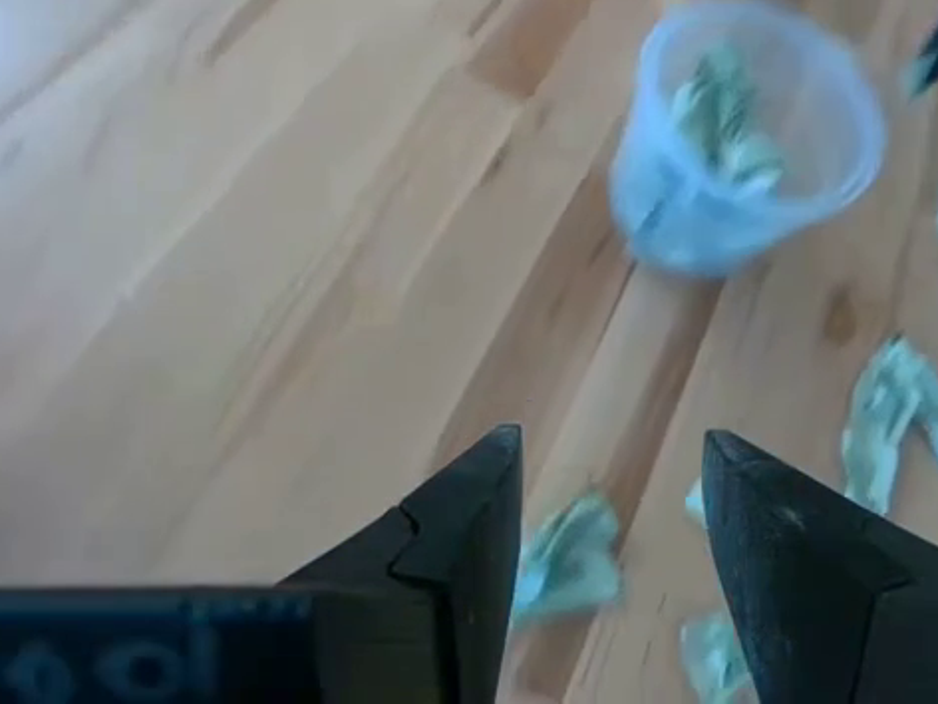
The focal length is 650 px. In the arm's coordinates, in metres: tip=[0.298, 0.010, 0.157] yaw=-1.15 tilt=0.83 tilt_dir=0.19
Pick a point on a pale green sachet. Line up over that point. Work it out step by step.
Pale green sachet: at (569, 573)
Going straight down, the gripper lands at: (492, 576)
Offset right in the picture ≈ 0.029 m
Offset up in the picture ≈ 0.001 m
Picture right, in the arm's axes = (cos(yaw), sin(yaw)) = (cos(-1.15), sin(-1.15)) = (0.408, -0.913)
Picture up, in the arm's axes = (-sin(yaw), cos(yaw)) = (0.913, 0.408)
Move = offset right * picture right + offset up * picture up = 0.029 * (0.408, -0.913) + 0.001 * (0.913, 0.408) = (0.013, -0.026) m
Target = tip + move = (0.298, 0.010) + (0.013, -0.026) = (0.311, -0.016) m
Distance to move = sqrt(0.013^2 + (-0.026)^2) = 0.029 m
Lined up to begin with (within 0.02 m)? 0.029 >= 0.02, so no
